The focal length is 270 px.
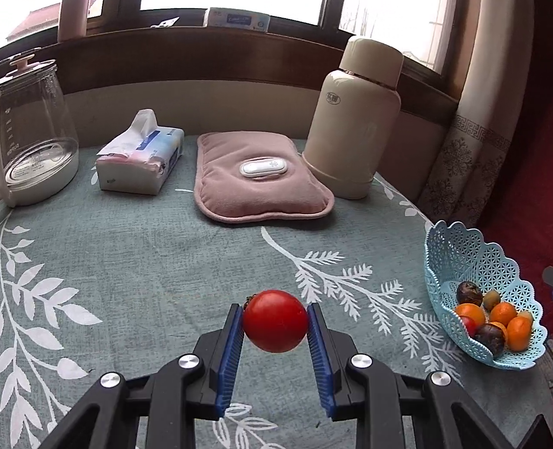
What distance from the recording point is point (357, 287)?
254mm

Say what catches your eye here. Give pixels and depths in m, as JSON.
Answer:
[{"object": "leaf-print tablecloth", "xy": [105, 261], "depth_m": 0.215}]

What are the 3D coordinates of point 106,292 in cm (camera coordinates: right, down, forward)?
(-14.9, 5.7, 19.2)

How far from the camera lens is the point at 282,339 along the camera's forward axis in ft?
0.350

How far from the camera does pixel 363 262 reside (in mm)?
287

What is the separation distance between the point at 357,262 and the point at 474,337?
15.5 centimetres

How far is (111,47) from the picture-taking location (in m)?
0.345

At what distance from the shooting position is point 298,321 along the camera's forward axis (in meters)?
0.109

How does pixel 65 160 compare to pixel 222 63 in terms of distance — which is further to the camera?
pixel 222 63

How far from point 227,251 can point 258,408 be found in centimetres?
15.1

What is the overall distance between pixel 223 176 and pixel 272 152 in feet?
0.271

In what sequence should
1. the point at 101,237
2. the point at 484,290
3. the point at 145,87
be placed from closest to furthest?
the point at 101,237 → the point at 484,290 → the point at 145,87

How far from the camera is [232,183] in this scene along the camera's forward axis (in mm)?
311

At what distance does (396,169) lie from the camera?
81.8 centimetres

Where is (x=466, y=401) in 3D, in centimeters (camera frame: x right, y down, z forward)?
(5.5, 4.9, 4.8)

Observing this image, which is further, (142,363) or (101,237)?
(101,237)

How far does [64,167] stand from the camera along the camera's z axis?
0.285 metres

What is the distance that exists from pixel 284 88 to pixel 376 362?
0.579 meters
